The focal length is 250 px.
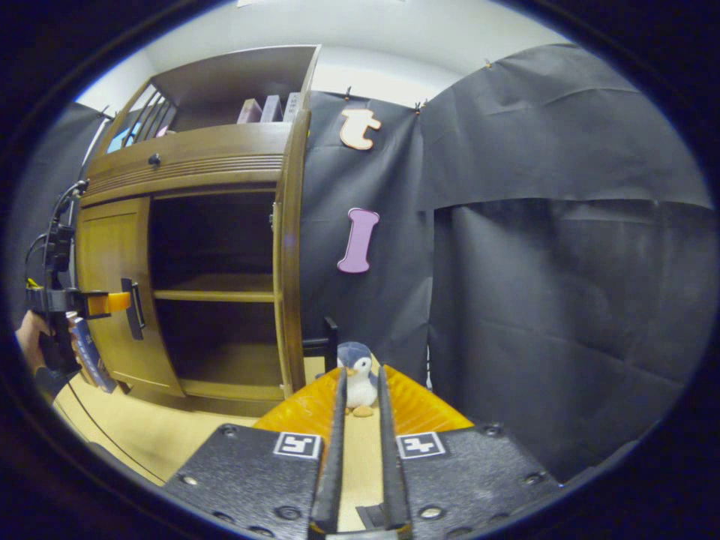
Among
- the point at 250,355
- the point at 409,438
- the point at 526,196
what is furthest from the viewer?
the point at 250,355

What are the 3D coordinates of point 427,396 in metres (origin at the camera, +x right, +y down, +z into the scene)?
(0.033, 0.070, 0.099)

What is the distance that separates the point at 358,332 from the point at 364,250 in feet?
1.48

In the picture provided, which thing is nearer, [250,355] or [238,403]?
[238,403]

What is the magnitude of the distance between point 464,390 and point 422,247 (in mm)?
748

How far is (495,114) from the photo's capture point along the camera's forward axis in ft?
1.75

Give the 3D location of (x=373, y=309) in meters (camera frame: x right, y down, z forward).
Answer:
(0.063, 0.214, 1.129)

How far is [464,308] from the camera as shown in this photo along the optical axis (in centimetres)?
74.3

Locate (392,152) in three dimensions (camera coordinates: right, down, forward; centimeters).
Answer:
(16.0, -66.0, 105.0)

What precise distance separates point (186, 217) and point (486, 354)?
1083mm

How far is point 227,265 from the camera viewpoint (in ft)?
2.27

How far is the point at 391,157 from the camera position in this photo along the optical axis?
104.7cm

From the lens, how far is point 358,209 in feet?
3.40

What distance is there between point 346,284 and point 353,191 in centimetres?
48.0

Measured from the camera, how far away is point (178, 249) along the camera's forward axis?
0.64 meters

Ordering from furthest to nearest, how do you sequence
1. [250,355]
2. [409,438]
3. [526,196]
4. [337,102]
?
[337,102] → [250,355] → [526,196] → [409,438]

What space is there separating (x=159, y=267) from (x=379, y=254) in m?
0.93

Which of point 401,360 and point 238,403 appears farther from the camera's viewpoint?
point 401,360

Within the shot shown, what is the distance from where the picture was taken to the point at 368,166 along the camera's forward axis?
103.8cm

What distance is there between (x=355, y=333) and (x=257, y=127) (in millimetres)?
1032

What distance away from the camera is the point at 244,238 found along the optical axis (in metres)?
0.70

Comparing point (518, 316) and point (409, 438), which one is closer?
point (409, 438)

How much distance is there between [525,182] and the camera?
19.60 inches
